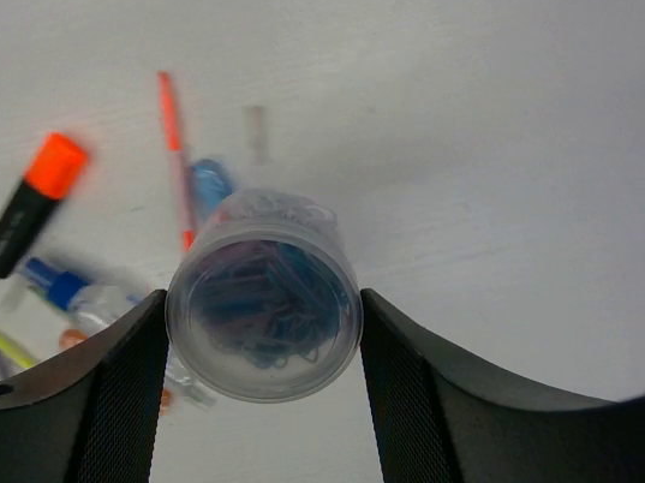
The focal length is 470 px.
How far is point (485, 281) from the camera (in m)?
0.277
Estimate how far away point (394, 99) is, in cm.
26.2
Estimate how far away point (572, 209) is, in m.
0.263
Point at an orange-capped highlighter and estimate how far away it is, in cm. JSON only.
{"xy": [59, 162], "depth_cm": 27.8}
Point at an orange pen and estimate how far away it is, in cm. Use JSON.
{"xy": [179, 164], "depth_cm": 28.2}
